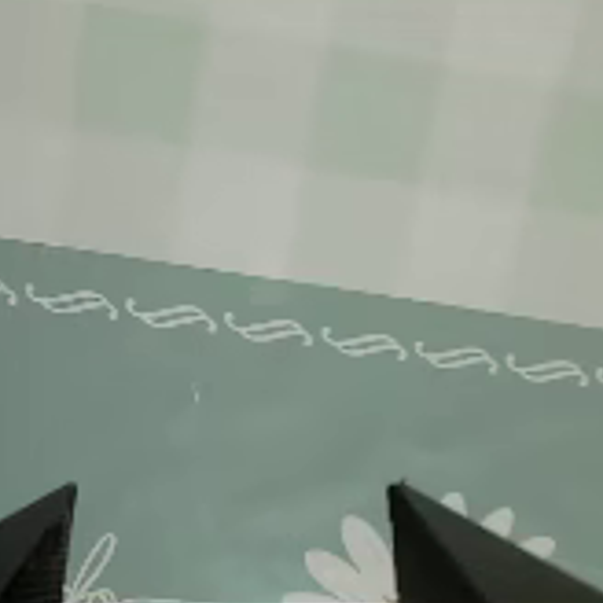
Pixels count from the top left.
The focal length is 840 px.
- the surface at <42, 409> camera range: 30.1 centimeters
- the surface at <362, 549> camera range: 33.2 centimeters
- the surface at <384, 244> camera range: 30.7 centimeters
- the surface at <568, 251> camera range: 31.8 centimeters
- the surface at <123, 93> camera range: 28.1 centimeters
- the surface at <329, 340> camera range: 31.2 centimeters
